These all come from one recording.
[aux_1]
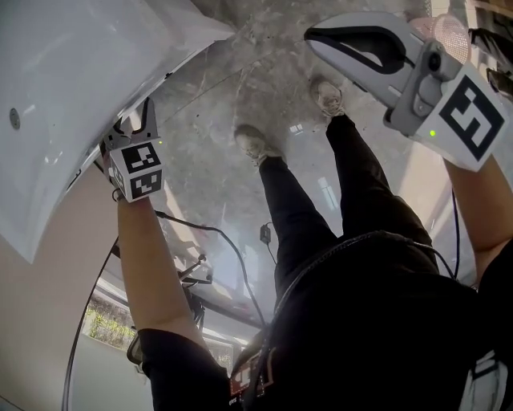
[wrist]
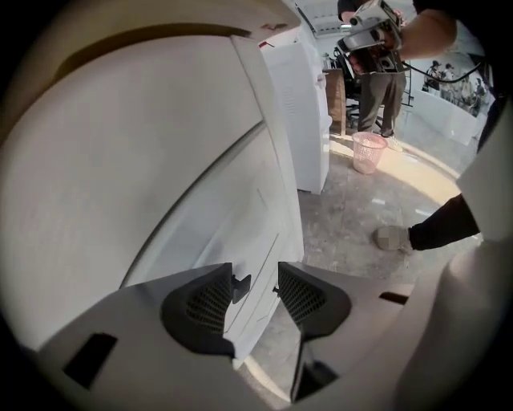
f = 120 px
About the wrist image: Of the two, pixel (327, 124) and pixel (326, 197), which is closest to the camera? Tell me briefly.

Going with pixel (327, 124).

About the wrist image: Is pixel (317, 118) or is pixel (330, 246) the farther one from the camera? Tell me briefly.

Pixel (330, 246).

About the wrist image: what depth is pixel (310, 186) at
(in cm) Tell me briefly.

It's roughly 78.2 centimeters from the lens.

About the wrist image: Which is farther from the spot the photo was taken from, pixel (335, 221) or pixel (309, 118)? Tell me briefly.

Pixel (335, 221) is the farther one.

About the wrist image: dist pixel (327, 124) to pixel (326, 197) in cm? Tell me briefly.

I'd say 46.6 centimeters.

